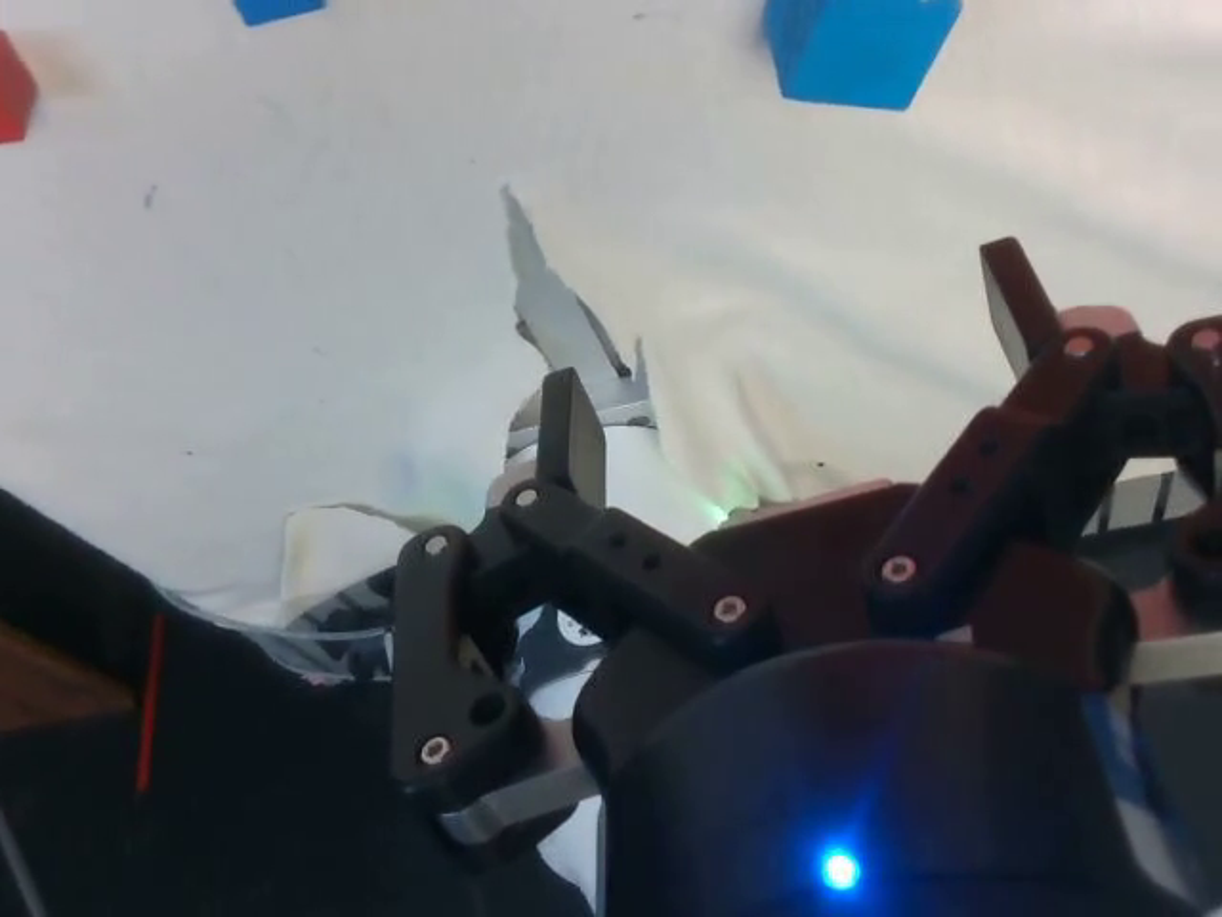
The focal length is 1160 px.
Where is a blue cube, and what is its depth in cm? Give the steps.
Pixel: (860, 44)
Endpoints: (772, 55), (938, 55)
Span in the image = 938 − 772 = 166 px
Actual span ≈ 5.9 cm
Depth = focal length × actual span ÷ span in the image = 1160 × 5.9 ÷ 166 = 41.2 cm
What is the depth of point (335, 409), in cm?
66.0
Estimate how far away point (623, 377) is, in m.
0.657
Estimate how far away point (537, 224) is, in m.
0.537
